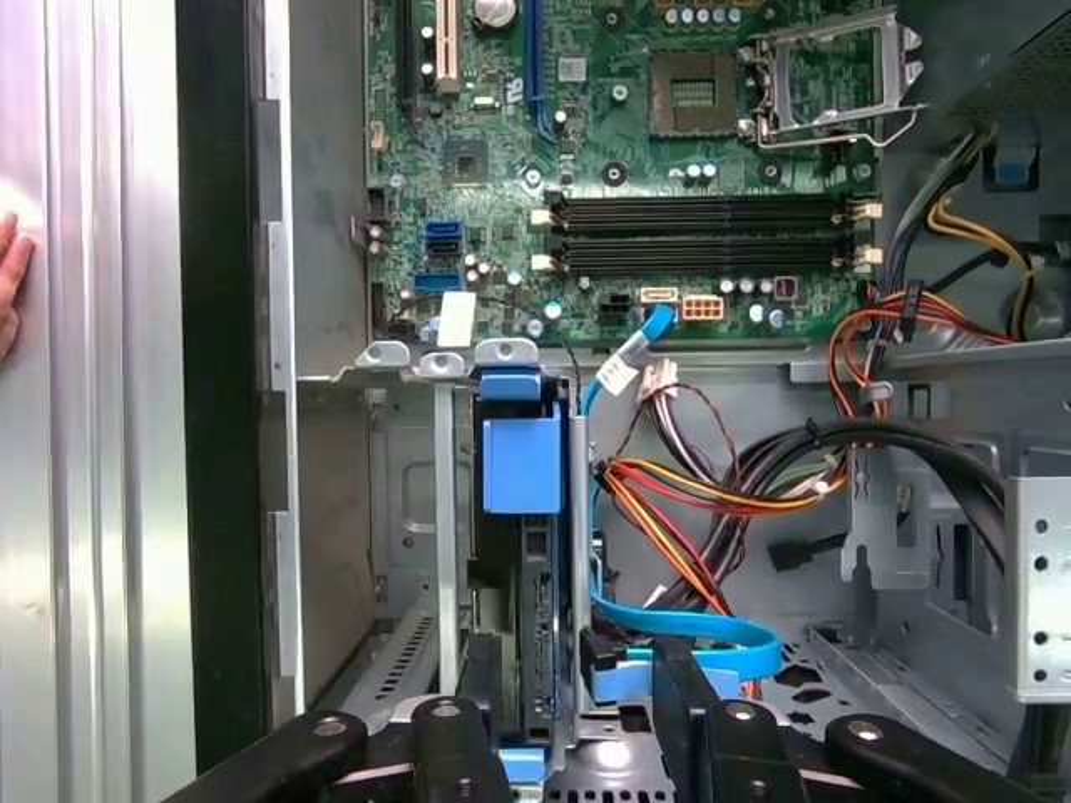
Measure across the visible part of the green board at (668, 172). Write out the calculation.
Physical size ≈ 24.1 cm
Opposite edges: (370, 172), (874, 172)
Apparent size = 874 − 370 = 504 px
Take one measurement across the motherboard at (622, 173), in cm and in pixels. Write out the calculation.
Physical size ≈ 24.2 cm
Opposite edges: (368, 173), (874, 173)
Apparent size = 874 − 368 = 506 px
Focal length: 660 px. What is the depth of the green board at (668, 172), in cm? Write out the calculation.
Distance from the camera = focal length × physical size / apparent size = 660 × 24.1 / 504 = 31.6 cm
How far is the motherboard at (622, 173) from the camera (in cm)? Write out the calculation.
Distance from the camera = focal length × physical size / apparent size = 660 × 24.2 / 506 = 31.6 cm
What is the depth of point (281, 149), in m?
0.173
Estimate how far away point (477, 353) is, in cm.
18.1
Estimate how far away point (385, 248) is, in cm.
31.7
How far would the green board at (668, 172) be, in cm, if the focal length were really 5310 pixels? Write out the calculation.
Distance from the camera = focal length × physical size / apparent size = 5310 × 24.1 / 504 = 253.9 cm
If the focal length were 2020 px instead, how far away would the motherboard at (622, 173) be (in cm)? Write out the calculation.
Distance from the camera = focal length × physical size / apparent size = 2020 × 24.2 / 506 = 96.6 cm
